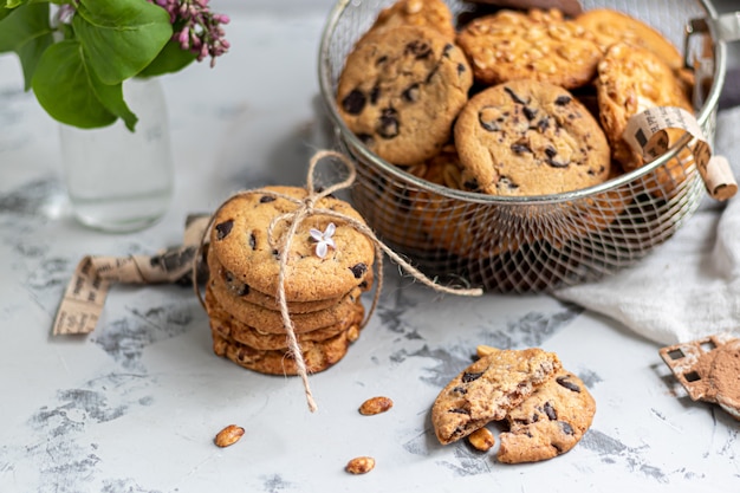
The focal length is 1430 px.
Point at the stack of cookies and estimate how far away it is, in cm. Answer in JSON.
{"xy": [304, 286], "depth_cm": 60.2}
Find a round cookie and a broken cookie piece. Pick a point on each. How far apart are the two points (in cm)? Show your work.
Round cookie: at (302, 258), depth: about 61.1 cm
Broken cookie piece: at (489, 390), depth: about 61.0 cm
Difference across the image: about 9.8 cm
Depth difference = 61.1 - 61.0 = 0.1 cm
Straight-line distance = sqrt(difference across the image^2 + depth difference^2) = sqrt(9.8^2 + 0.1^2) = 9.8 cm
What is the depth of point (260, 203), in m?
0.64
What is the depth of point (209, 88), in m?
0.82
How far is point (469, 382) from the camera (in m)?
0.62
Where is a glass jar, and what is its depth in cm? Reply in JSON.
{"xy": [122, 164], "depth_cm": 70.0}
